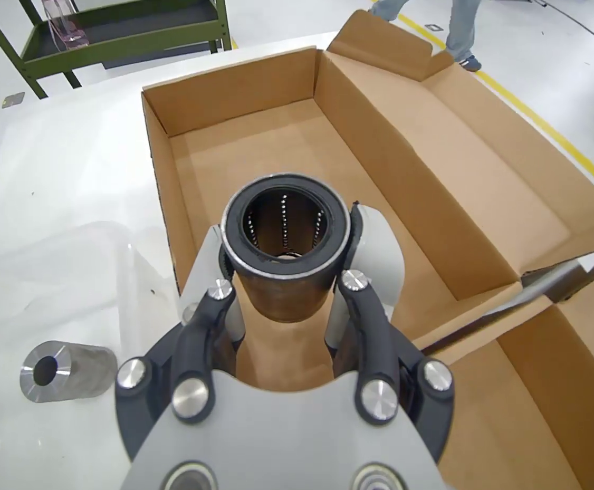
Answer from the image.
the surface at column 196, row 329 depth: 76 mm
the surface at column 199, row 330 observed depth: 75 mm
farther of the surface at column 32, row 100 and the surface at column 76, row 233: the surface at column 32, row 100
